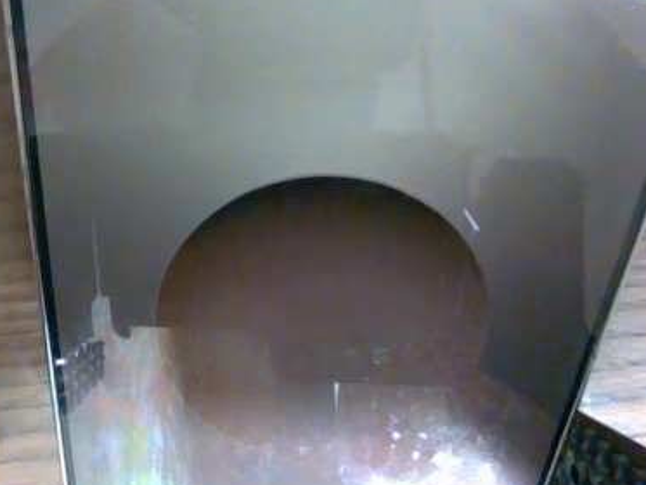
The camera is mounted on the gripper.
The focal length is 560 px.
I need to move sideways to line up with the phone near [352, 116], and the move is 13 mm right.
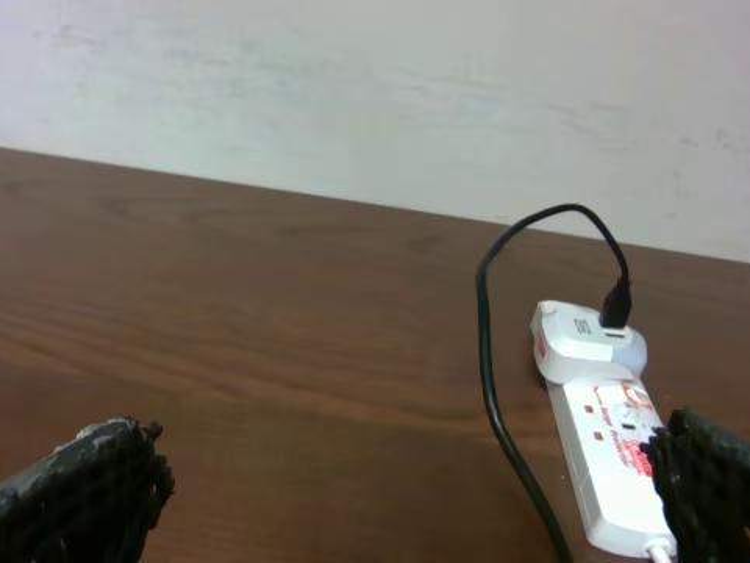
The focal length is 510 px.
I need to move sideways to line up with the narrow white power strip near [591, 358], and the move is 132 mm right.
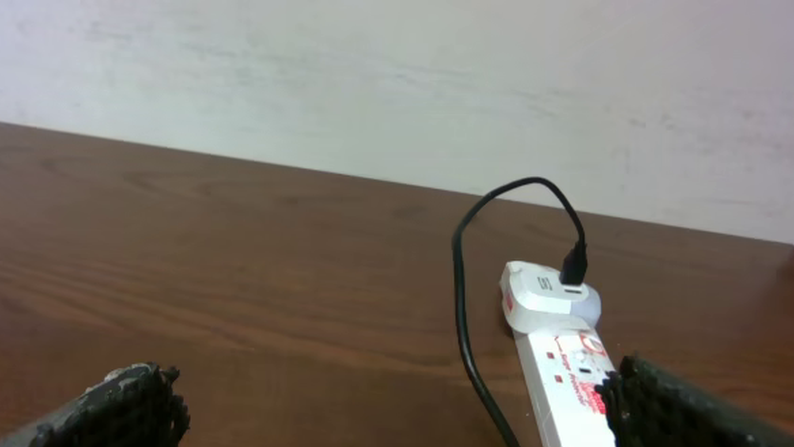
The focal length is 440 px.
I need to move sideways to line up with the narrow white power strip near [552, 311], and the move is 132 mm right.
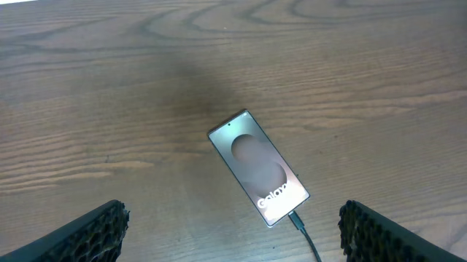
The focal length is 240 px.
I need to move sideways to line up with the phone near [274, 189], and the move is 57 mm right.
